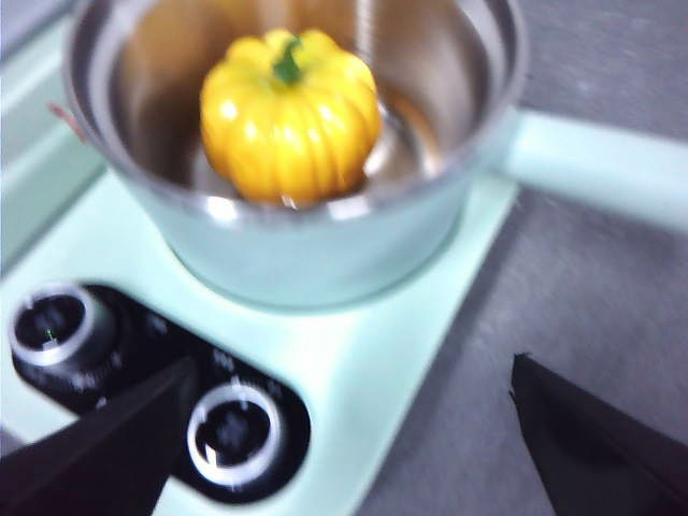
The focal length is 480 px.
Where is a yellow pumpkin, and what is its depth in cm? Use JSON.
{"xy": [290, 113], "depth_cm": 19.9}
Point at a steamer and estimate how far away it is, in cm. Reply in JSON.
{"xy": [323, 253], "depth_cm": 15.9}
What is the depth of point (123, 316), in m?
0.209
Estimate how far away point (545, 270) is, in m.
0.284
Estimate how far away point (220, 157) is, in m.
0.211
